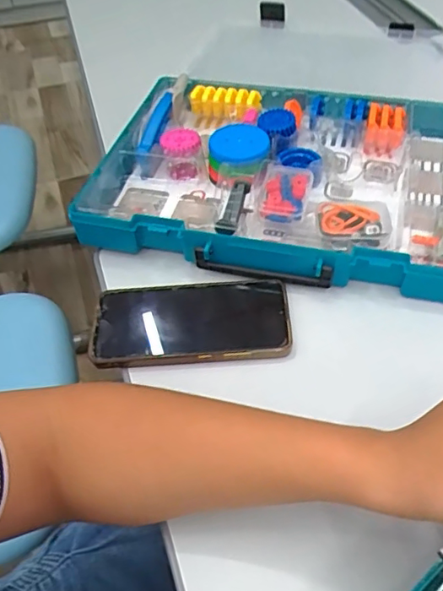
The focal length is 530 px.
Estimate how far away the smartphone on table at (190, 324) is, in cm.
44.3
